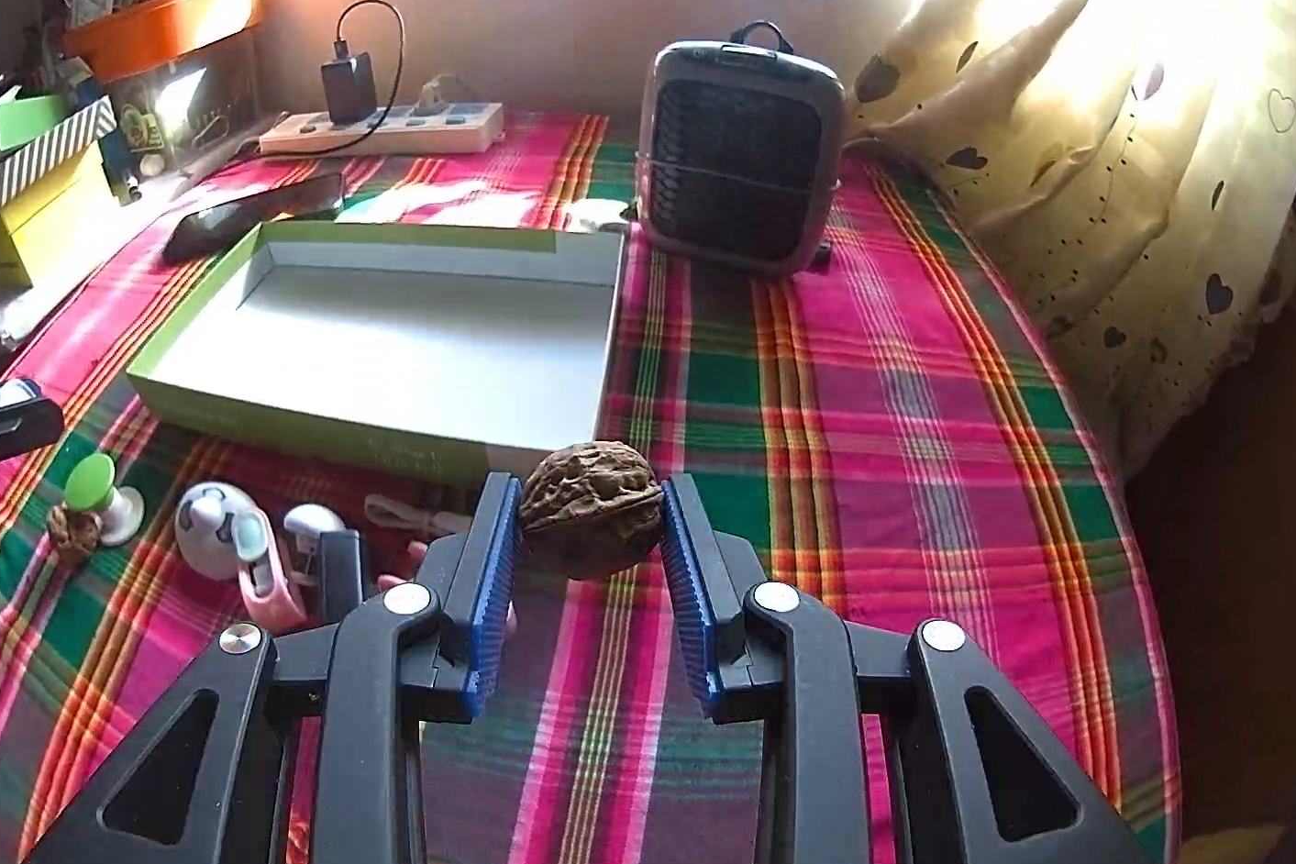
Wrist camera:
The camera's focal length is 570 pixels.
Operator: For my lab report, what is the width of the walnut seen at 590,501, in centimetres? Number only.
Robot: 2.8
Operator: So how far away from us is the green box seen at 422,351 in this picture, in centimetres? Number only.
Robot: 28.3
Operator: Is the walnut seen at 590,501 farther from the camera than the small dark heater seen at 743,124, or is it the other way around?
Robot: small dark heater
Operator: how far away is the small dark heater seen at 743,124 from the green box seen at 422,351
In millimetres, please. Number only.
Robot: 208
